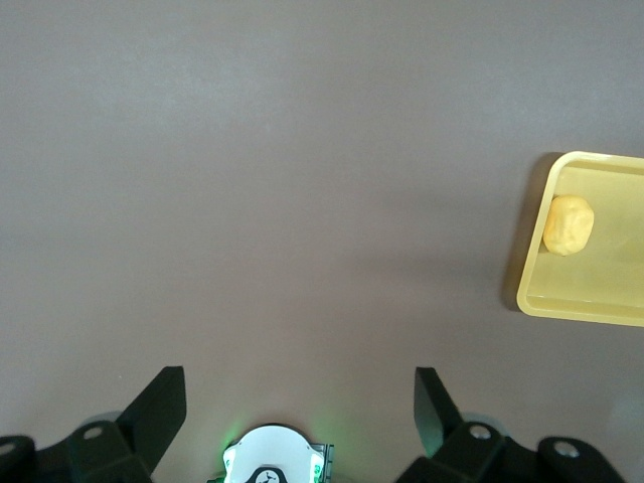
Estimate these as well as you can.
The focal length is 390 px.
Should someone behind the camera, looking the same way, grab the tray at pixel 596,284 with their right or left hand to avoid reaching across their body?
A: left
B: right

B: right

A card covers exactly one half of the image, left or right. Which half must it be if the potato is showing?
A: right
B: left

B: left

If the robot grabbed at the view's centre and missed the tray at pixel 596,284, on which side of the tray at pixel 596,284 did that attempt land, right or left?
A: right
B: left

B: left

